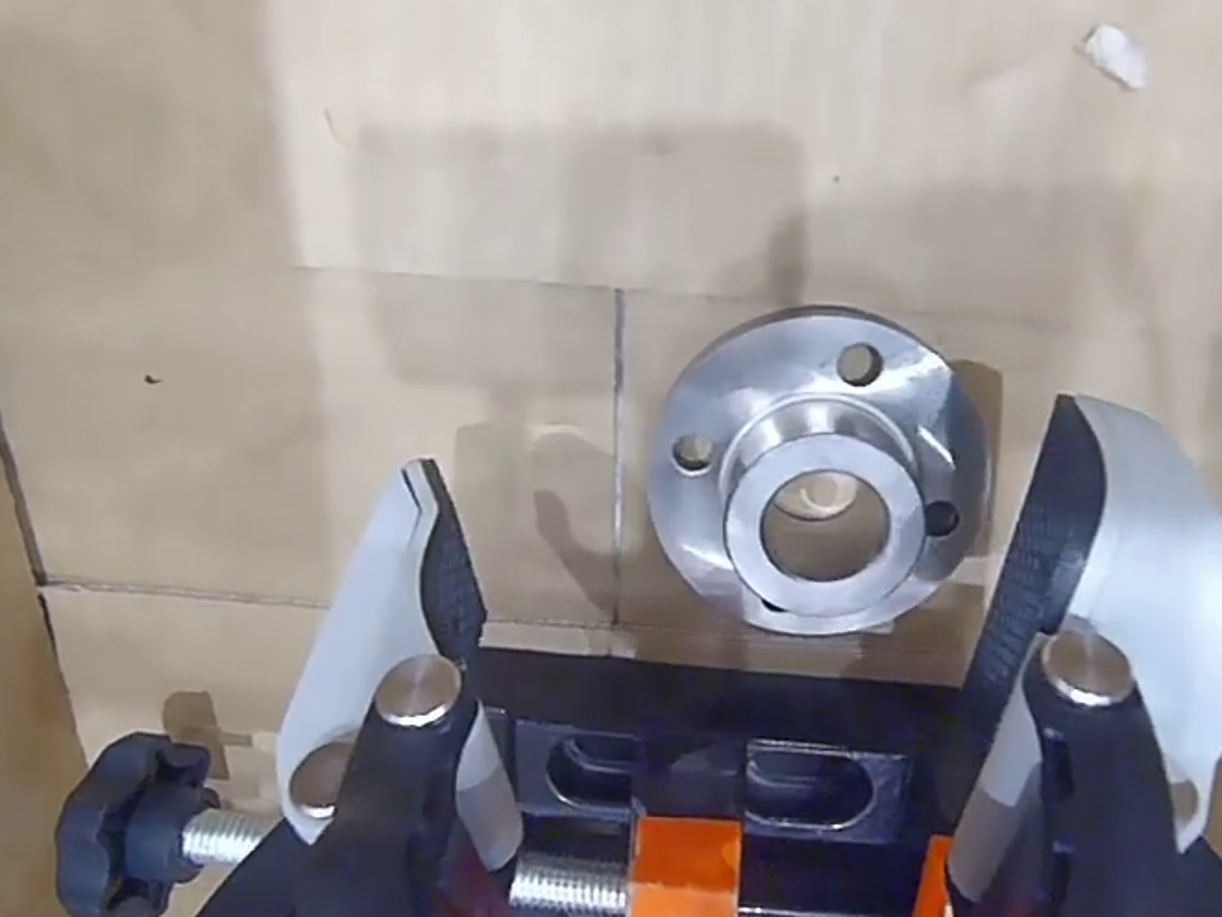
the shiny round metal flange at [821, 453] physical width: 5.4 cm.
depth of the shiny round metal flange at [821, 453]: 13.6 cm.
